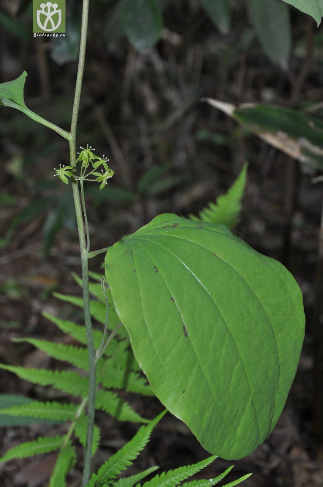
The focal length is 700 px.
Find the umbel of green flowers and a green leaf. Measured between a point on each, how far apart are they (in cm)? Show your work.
Umbel of green flowers: at (84, 165), depth ≈ 29.5 cm
Green leaf: at (210, 327), depth ≈ 28.1 cm
Gap in the image plane ≈ 8.4 cm
Depth gap = 29.5 - 28.1 = 1.4 cm
Distance = √(gap in the image plane² + depth gap²) = √(8.4² + 1.4²) = 8.5 cm
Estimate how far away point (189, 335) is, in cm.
27.6
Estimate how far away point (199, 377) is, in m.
0.277
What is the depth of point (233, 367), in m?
0.284
